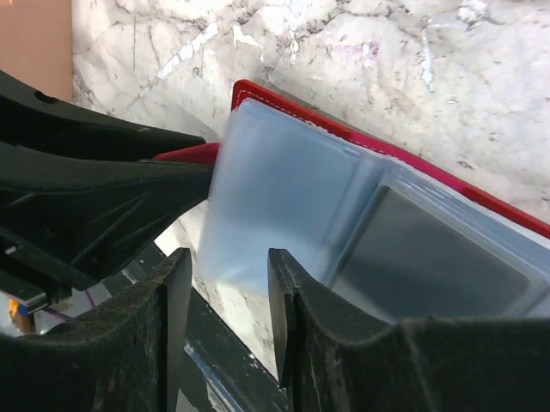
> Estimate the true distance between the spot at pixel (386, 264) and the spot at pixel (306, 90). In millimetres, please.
79 mm
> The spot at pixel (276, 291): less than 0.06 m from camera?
nope
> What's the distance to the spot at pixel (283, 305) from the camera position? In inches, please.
4.0 in
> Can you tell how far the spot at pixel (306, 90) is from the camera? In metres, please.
0.160 m
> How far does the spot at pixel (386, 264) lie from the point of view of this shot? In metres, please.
0.143 m
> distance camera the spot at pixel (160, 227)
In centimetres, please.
17.9 cm
